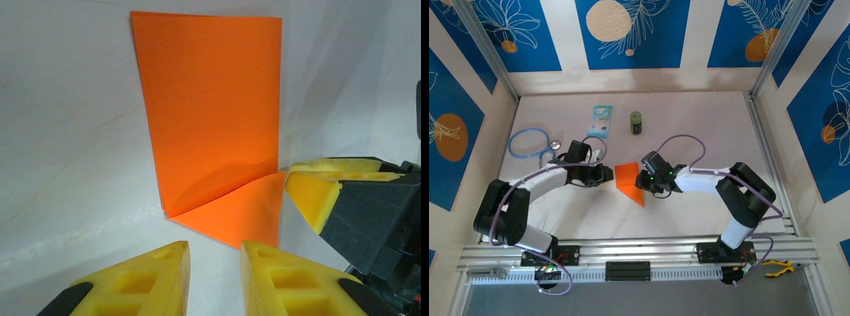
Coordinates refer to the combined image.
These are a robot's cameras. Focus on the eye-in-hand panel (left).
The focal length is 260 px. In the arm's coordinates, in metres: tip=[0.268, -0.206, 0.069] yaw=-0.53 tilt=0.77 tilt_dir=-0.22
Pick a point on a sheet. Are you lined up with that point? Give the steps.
Sheet: at (211, 112)
Where the gripper would land, going straight down: (143, 208)
Error right in the picture ≈ 0.046 m
Error up in the picture ≈ 0.047 m
Picture right, in the arm's axes = (cos(yaw), sin(yaw)) = (cos(-0.53), sin(-0.53)) = (0.863, -0.506)
Picture up, in the arm's axes = (-sin(yaw), cos(yaw)) = (0.506, 0.863)
Move = error right * picture right + error up * picture up = 0.046 * (0.863, -0.506) + 0.047 * (0.506, 0.863) = (0.063, 0.017) m
New position = tip + move = (0.268, -0.206) + (0.063, 0.017) = (0.331, -0.189) m
Distance to move = sqrt(0.063^2 + 0.017^2) = 0.065 m
Lined up (within 0.02 m)? 0.065 >= 0.02, so no
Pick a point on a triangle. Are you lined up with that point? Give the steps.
Triangle: at (240, 214)
Where the gripper would land, going straight down: (143, 208)
Error right in the picture ≈ 0.073 m
Error up in the picture ≈ -0.028 m
Picture right, in the arm's axes = (cos(yaw), sin(yaw)) = (cos(-0.53), sin(-0.53)) = (0.863, -0.506)
Picture up, in the arm's axes = (-sin(yaw), cos(yaw)) = (0.506, 0.863)
Move = error right * picture right + error up * picture up = 0.073 * (0.863, -0.506) + (-0.028) * (0.506, 0.863) = (0.049, -0.061) m
New position = tip + move = (0.268, -0.206) + (0.049, -0.061) = (0.317, -0.267) m
Distance to move = sqrt(0.049^2 + (-0.061)^2) = 0.078 m
Lined up (within 0.02 m)? 0.078 >= 0.02, so no
